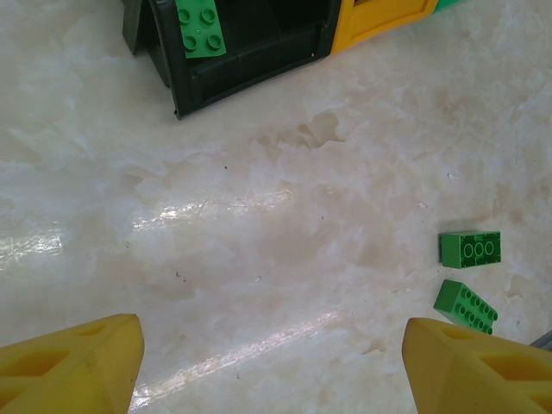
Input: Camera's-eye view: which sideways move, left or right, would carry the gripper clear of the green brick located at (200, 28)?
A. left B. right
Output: B.
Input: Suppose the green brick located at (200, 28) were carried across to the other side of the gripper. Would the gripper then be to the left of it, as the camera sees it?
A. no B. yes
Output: B.
